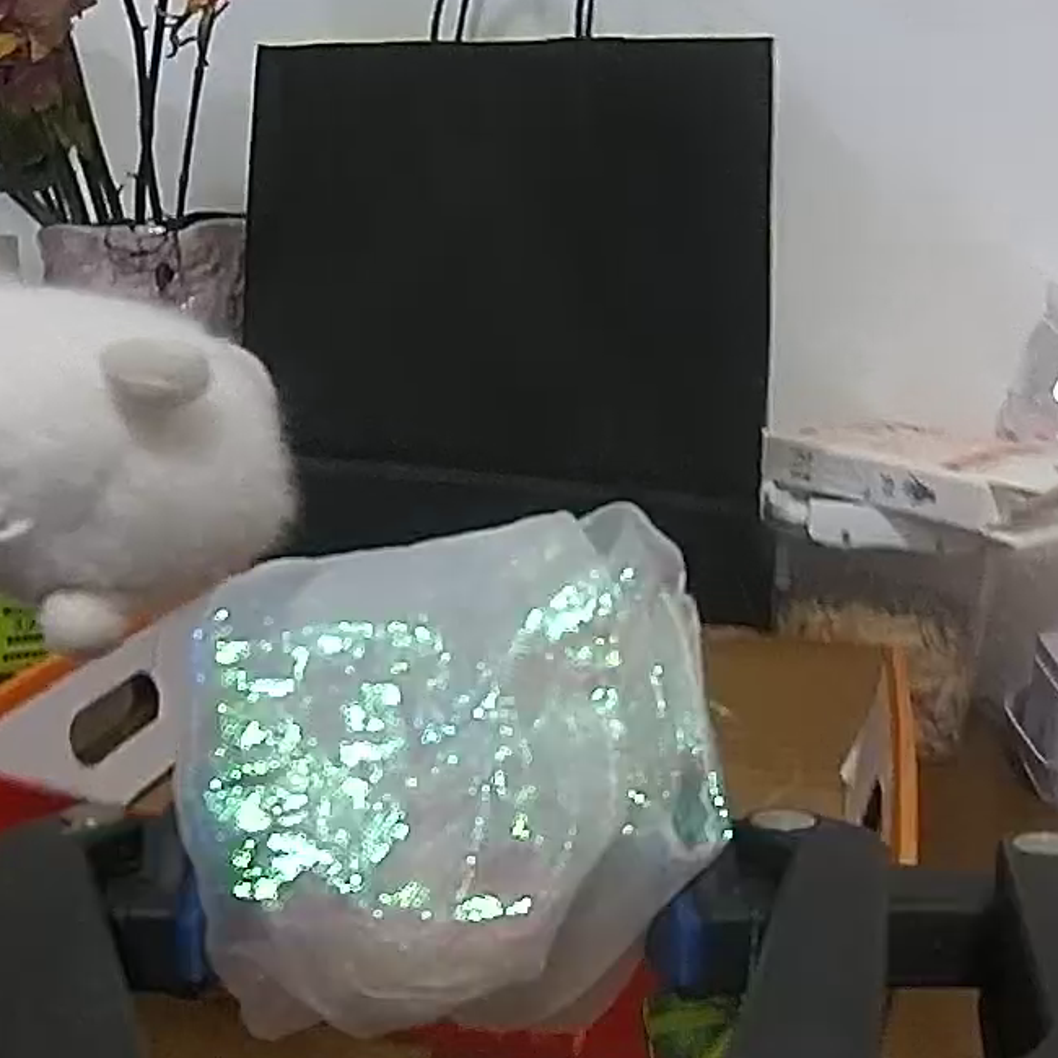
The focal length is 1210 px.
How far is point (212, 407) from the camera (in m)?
0.18
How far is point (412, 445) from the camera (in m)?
0.57
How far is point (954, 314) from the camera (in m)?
0.59
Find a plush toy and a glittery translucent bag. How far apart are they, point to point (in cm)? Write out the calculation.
Plush toy: pixel (70, 454), depth ≈ 17.2 cm
Glittery translucent bag: pixel (450, 785), depth ≈ 10.0 cm
Difference across the image ≈ 6.2 cm
Depth difference = 17.2 - 10.0 = 7.2 cm
Total distance = √(difference across the image² + depth difference²) = √(6.2² + 7.2²) = 9.5 cm
